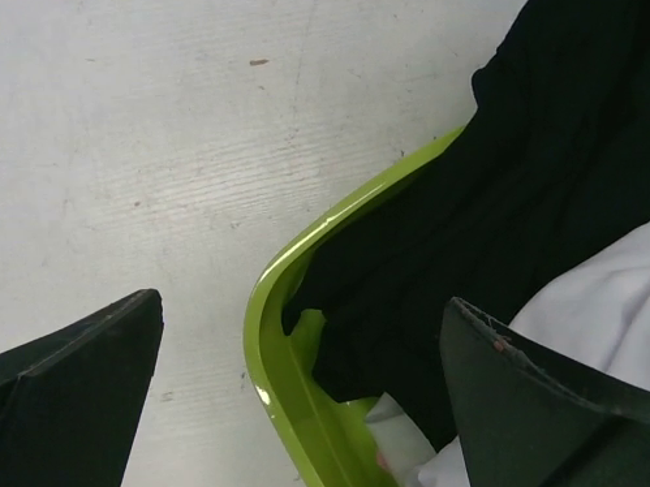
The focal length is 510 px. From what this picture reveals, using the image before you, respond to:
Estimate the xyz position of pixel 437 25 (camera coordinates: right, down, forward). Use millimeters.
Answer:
(74, -144, 340)

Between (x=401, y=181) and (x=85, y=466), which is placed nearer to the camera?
(x=85, y=466)

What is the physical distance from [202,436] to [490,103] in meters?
0.27

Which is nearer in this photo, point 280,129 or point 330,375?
point 330,375

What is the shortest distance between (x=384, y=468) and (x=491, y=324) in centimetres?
24.1

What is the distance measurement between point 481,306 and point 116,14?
0.29 metres

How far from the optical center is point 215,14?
13.21 inches

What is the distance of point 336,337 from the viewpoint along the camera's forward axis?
30.8cm

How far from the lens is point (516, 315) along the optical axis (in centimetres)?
24.7

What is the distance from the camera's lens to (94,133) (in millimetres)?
335

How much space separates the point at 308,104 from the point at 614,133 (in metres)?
0.18

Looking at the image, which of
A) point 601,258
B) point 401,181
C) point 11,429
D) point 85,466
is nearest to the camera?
point 11,429

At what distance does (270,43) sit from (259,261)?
0.14 metres

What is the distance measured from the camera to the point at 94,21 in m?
0.33

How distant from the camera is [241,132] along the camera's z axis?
1.108 feet

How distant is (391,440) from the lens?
30.9cm

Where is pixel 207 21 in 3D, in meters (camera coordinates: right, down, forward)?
(-0.077, -0.146, 0.335)

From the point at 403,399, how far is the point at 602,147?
161mm

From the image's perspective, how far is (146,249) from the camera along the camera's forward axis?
0.34m

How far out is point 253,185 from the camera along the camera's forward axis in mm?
339

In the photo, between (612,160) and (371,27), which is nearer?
(612,160)

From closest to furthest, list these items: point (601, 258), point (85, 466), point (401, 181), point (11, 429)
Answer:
point (11, 429)
point (85, 466)
point (601, 258)
point (401, 181)

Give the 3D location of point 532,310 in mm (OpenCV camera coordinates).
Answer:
(97, 31, 240)
